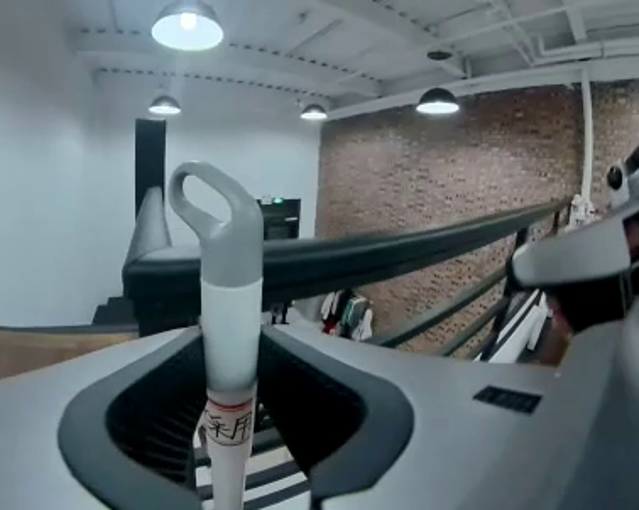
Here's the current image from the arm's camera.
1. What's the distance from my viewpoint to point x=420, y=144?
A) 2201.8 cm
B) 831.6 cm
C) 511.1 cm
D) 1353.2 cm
C
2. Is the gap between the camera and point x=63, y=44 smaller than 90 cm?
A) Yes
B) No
B
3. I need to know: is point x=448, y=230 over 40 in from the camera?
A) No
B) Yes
A
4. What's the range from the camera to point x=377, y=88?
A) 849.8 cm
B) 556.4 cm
B
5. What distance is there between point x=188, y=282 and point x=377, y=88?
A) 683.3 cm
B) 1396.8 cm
A
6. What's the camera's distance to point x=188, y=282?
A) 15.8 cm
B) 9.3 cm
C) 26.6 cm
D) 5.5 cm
C
